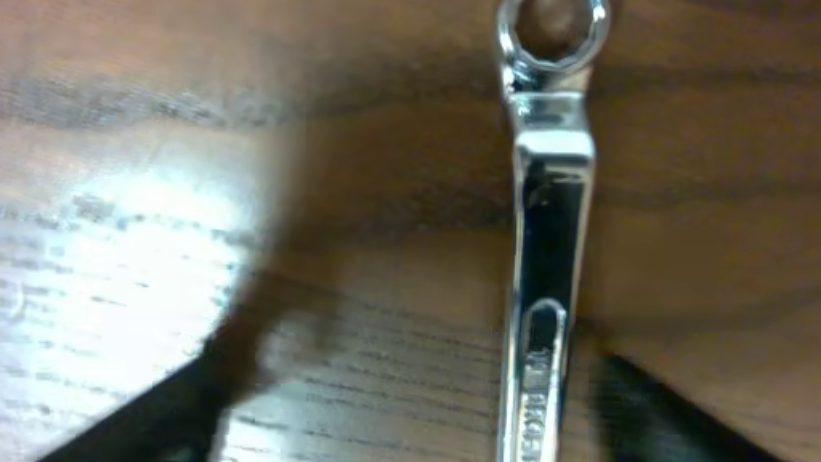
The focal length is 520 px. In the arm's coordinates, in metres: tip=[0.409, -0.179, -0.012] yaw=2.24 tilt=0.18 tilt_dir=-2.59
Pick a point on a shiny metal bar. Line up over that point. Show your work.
Shiny metal bar: at (542, 82)
Going straight down, the gripper lands at: (402, 389)
Gap right in the image: about 0.022 m
Gap up in the image: about 0.057 m
Image right, in the arm's axes = (cos(yaw), sin(yaw)) = (cos(2.24), sin(2.24)) = (-0.620, 0.784)
Image up, in the arm's axes = (-sin(yaw), cos(yaw)) = (-0.784, -0.620)
Move = gap right * image right + gap up * image up = 0.022 * (-0.620, 0.784) + 0.057 * (-0.784, -0.620) = (-0.058, -0.018) m
New position = tip + move = (0.409, -0.179) + (-0.058, -0.018) = (0.351, -0.197) m
Distance to move = sqrt((-0.058)^2 + (-0.018)^2) = 0.061 m
Lined up already (within 0.02 m)? 0.061 >= 0.02, so no
